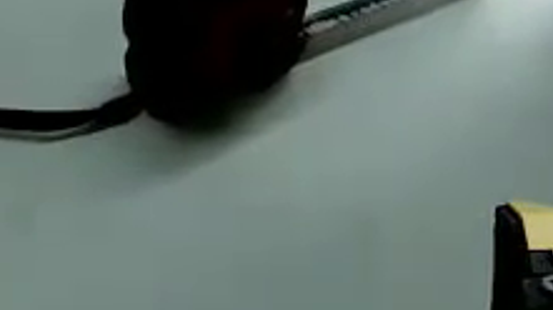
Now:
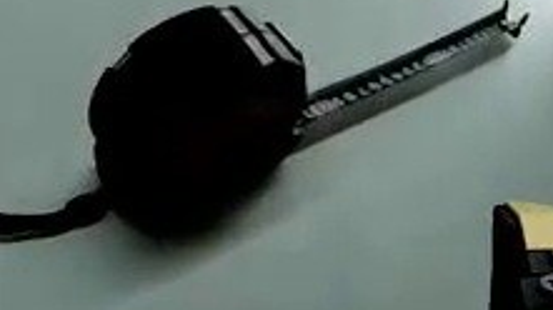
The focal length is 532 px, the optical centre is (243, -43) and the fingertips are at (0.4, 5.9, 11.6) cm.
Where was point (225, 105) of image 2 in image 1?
out of view
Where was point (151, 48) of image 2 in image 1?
out of view
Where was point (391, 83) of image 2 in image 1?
[380, 8]
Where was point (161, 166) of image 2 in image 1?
[186, 61]
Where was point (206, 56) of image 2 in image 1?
out of view
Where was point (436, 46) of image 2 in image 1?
out of view
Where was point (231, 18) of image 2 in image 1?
out of view
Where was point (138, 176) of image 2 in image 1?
[167, 67]
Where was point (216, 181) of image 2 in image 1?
[234, 73]
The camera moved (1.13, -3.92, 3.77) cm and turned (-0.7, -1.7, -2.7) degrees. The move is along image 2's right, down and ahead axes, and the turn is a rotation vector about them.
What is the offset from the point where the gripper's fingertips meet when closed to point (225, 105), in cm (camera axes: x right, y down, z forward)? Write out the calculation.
Match in image 1: out of view, so can't triangulate
Estimated depth ≈ 17.5 cm
Right of the camera = (x - centre x) × depth / focal length = (225 - 243) × 17.5 / 532 = -0.6 cm
Down from the camera = (y - centre y) × depth / focal length = (105 - (-43)) × 17.5 / 532 = 4.9 cm
From the fingertips = (right, down, depth) - fingertips = (-0.6, 4.9, 17.5) - (0.4, 5.9, 11.6) = (-1.0, -1.0, 5.9) cm
Is that point where the fingertips would close? no
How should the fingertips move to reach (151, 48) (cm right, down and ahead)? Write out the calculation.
Match in image 1: out of view, so can't triangulate
Estimated depth ≈ 18.5 cm
Right of the camera = (x - centre x) × depth / focal length = (151 - 243) × 18.5 / 532 = -3.2 cm
Down from the camera = (y - centre y) × depth / focal length = (48 - (-43)) × 18.5 / 532 = 3.2 cm
From the fingertips = (right, down, depth) - fingertips = (-3.2, 3.2, 18.5) - (0.4, 5.9, 11.6) = (-3.6, -2.7, 6.9) cm
Is that point where the fingertips would close? no
